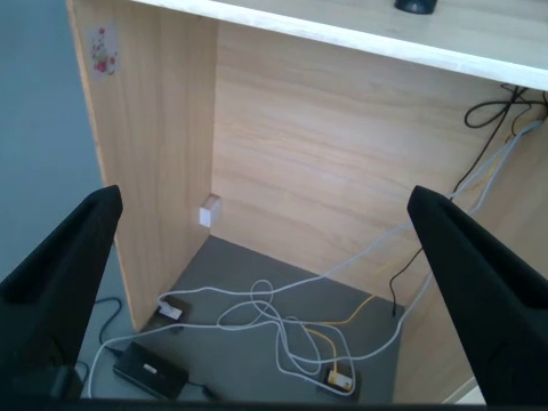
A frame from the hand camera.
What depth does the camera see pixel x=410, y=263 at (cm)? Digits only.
114.1

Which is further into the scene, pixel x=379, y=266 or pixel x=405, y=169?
pixel x=379, y=266

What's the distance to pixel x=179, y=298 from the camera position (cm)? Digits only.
119.4

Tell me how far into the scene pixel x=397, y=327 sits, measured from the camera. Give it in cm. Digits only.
120.1

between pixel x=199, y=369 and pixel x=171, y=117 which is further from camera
pixel x=199, y=369

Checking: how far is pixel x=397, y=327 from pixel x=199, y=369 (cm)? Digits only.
61.8

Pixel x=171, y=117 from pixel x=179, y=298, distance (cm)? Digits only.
61.6

